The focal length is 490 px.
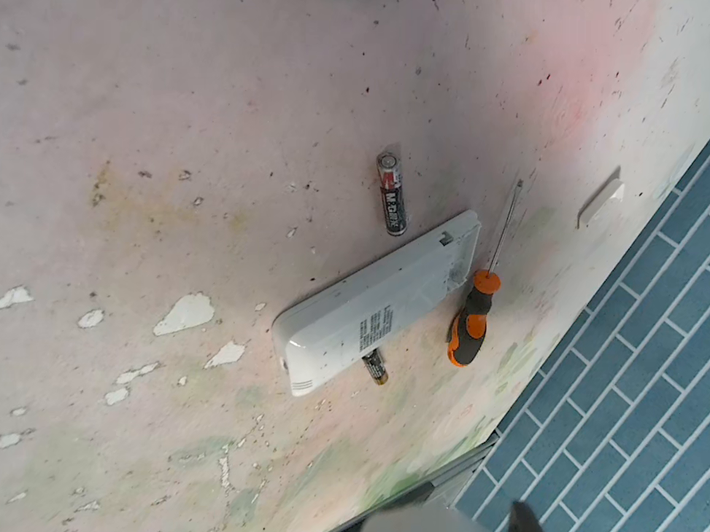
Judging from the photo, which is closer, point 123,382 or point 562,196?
point 123,382

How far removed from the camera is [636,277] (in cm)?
69.5

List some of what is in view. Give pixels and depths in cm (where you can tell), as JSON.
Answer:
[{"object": "loose battery", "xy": [392, 192], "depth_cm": 21.7}, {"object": "worktop", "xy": [71, 66], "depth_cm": 12.9}, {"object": "tucked battery", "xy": [376, 367]}]

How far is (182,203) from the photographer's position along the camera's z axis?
16.9cm

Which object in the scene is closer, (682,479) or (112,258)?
(112,258)

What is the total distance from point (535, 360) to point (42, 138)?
643mm

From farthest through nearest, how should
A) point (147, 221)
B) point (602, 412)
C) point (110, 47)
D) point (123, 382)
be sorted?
1. point (602, 412)
2. point (123, 382)
3. point (147, 221)
4. point (110, 47)

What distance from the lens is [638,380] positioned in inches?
26.84

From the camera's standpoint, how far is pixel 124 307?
0.183m

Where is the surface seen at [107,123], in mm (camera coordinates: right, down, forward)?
(-62, -35, 142)

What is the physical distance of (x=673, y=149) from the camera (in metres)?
0.499

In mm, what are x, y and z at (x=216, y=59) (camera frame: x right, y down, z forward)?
(-37, -55, 146)

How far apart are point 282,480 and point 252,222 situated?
0.213m

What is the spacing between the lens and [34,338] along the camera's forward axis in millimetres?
170

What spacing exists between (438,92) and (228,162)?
0.093m

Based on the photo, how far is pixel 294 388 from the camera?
0.257 metres

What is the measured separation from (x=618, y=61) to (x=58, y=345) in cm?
32.4

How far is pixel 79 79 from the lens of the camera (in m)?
0.132
